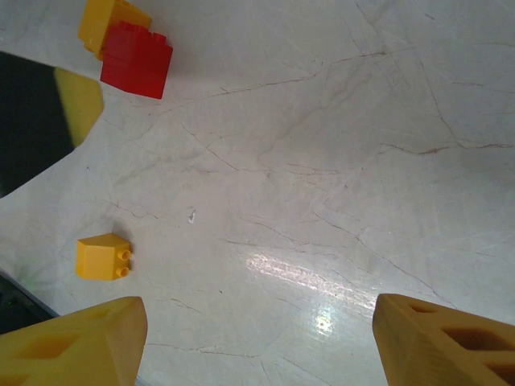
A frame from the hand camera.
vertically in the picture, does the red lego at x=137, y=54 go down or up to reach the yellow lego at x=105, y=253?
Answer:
Down
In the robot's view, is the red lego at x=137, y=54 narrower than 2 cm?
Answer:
No
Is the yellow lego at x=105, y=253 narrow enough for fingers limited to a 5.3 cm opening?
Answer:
Yes
